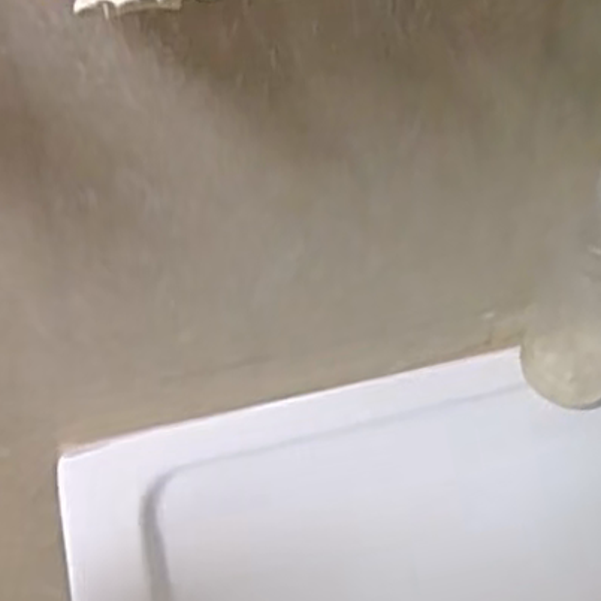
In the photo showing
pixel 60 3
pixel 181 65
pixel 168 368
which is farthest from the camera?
pixel 168 368

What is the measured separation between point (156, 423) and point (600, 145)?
364mm

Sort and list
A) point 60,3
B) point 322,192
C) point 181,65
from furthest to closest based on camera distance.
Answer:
point 322,192 → point 181,65 → point 60,3

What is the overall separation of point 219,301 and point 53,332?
11.2 centimetres

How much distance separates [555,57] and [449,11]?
0.089m

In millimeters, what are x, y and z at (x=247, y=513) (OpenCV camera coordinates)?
(-38, 150, 742)

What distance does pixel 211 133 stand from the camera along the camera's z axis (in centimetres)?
58.0

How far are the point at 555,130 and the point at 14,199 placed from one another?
337 millimetres

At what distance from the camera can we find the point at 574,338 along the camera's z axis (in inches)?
30.73

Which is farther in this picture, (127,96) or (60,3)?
(127,96)

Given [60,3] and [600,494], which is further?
[600,494]

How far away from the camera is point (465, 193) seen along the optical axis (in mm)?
678

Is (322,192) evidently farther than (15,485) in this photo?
No

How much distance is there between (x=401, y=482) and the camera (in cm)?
75.8

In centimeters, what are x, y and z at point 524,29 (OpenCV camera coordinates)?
(12.8, -15.5, 58.1)

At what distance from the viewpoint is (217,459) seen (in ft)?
2.459

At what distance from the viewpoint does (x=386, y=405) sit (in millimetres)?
777

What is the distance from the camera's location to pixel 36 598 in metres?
0.821

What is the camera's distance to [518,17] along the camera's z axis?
22.53 inches

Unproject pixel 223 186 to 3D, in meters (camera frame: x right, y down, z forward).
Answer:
(-0.046, -0.069, 0.614)

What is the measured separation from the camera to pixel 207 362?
2.395 ft

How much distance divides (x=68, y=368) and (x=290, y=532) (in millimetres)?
197

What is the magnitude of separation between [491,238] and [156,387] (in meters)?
0.256
